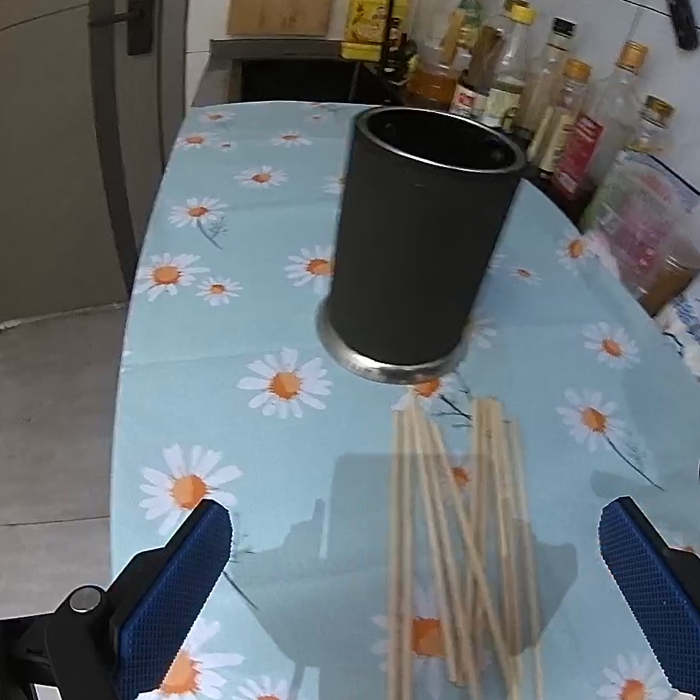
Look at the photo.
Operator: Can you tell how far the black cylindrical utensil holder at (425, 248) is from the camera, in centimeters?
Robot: Around 24.9 centimeters.
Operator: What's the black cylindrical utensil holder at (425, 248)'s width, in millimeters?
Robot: Something like 97 millimeters.
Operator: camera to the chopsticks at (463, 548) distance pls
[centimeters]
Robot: Maybe 25.6 centimeters.
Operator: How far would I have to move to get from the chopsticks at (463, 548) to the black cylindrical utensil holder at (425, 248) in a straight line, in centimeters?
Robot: Best guess: 17.2 centimeters.
